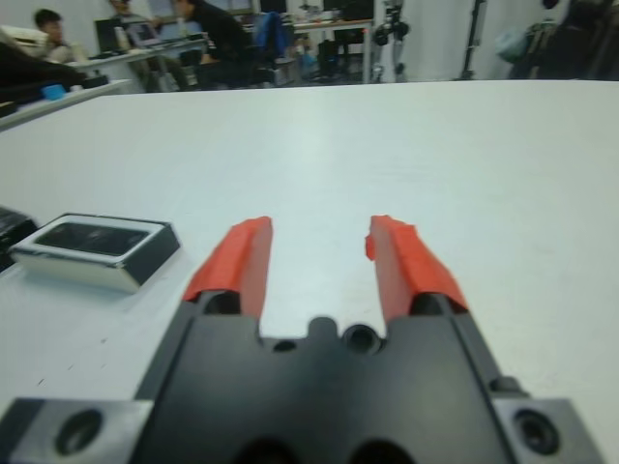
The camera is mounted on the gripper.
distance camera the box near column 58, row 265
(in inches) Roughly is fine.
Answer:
7 inches
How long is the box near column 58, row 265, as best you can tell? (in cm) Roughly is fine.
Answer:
11 centimeters
